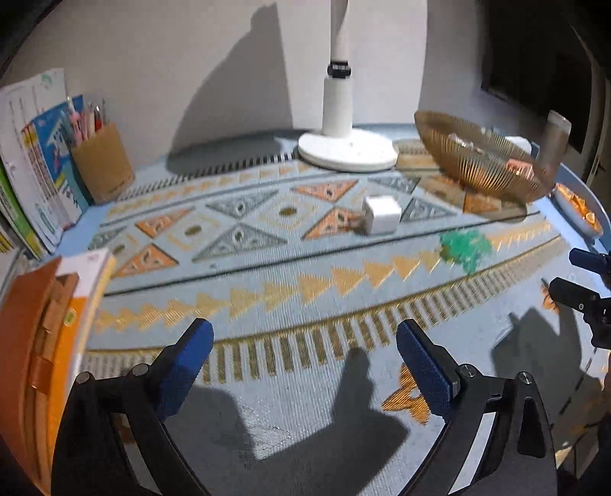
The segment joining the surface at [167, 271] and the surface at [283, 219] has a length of one hundred twenty-one millimetres.
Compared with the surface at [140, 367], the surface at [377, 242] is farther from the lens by one hundred thirty-six millimetres.
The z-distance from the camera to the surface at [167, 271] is one hundred eighty-four millimetres.
